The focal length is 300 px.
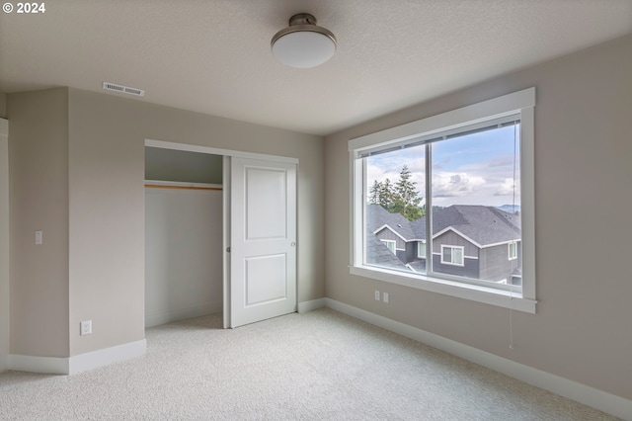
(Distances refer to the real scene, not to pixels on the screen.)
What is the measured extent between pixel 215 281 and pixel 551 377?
3.81m

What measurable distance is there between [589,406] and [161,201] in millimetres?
4517

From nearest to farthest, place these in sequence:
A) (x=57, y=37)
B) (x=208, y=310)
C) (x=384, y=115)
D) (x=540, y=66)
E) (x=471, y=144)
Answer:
(x=57, y=37) → (x=540, y=66) → (x=471, y=144) → (x=384, y=115) → (x=208, y=310)

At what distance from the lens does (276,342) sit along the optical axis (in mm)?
3246

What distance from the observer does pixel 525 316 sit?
96.0 inches

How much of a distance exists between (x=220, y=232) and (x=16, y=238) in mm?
2129

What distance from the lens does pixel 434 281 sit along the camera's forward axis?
3098mm

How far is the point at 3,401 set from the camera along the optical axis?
2.22 meters

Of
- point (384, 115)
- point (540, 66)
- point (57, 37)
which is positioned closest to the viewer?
point (57, 37)

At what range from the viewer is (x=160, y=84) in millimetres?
2660

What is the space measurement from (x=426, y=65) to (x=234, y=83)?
5.22 feet

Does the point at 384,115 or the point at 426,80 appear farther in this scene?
the point at 384,115

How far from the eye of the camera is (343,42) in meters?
2.03

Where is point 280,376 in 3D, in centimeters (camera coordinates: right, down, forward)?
(-30, 140, 257)

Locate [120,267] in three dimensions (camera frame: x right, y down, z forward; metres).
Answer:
(-1.88, 0.55, 2.93)

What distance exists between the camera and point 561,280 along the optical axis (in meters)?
2.26

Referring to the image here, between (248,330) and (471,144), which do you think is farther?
(248,330)

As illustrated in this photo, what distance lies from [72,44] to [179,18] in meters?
0.87

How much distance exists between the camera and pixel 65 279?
8.77 feet

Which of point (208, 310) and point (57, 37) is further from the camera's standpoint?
point (208, 310)

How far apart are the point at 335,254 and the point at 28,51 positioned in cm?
365

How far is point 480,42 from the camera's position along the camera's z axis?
202 centimetres

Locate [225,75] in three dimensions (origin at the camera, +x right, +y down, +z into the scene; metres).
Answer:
(-0.74, -1.10, 2.48)
